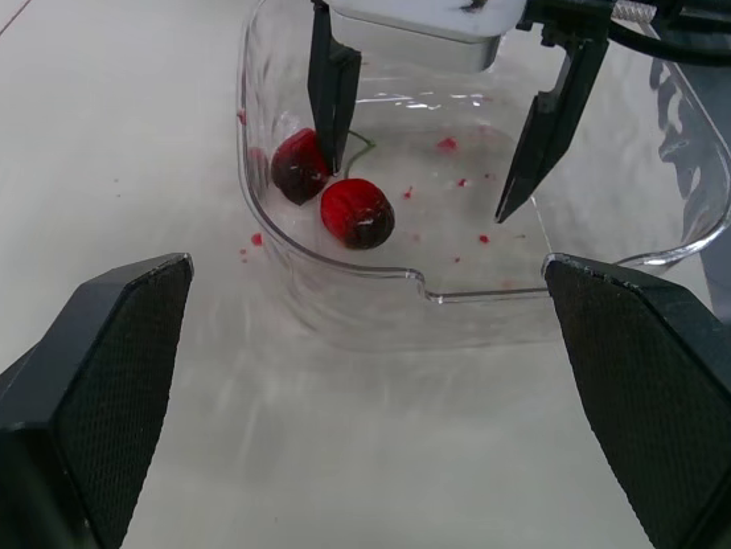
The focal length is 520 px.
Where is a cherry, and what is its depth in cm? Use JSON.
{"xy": [357, 214], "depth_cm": 22.3}
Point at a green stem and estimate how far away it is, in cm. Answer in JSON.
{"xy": [369, 144], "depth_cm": 26.8}
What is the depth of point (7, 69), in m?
0.30
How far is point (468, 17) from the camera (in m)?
0.10
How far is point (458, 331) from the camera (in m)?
0.21
